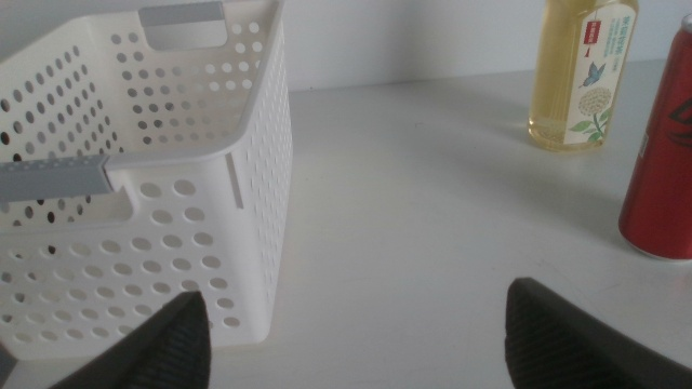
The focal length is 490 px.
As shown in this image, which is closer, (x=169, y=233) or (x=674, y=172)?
(x=169, y=233)

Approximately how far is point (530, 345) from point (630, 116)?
0.481m

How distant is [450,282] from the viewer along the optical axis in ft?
1.061

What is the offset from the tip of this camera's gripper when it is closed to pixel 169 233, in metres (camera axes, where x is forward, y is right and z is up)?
(0.119, -0.090, 0.012)

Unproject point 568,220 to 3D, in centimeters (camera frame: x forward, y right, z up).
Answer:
(36.8, 16.6, -1.9)

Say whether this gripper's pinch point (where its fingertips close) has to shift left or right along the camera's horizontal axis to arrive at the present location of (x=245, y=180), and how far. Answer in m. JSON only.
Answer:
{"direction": "left", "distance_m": 0.049}

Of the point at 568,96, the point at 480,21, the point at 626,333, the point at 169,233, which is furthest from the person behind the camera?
the point at 480,21

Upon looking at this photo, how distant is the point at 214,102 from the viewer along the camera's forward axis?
45.2 centimetres

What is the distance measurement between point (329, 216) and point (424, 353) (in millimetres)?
150

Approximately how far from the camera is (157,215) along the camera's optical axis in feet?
0.790

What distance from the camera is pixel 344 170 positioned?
1.493ft

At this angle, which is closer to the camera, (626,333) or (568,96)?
(626,333)

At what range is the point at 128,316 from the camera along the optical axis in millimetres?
281

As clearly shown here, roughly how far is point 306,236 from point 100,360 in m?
0.293

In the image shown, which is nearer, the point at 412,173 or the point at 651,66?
the point at 412,173

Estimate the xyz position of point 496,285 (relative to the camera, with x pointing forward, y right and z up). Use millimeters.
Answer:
(318, 98, -59)

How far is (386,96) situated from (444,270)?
1.008 feet

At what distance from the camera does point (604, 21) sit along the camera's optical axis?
37.5 cm

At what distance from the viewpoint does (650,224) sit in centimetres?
32.3

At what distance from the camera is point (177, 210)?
230mm

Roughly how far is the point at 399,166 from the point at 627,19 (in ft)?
0.697

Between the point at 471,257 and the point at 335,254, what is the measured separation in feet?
0.316

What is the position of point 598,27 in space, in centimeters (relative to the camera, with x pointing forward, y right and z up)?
(37.8, 19.4, 12.9)

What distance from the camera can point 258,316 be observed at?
283 millimetres

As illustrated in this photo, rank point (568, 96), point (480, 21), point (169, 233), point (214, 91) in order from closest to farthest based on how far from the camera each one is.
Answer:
point (169, 233) < point (568, 96) < point (214, 91) < point (480, 21)

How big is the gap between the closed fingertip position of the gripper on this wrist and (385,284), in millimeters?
211

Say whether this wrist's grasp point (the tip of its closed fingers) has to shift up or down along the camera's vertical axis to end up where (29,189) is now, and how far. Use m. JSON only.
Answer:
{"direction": "up", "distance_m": 0.033}
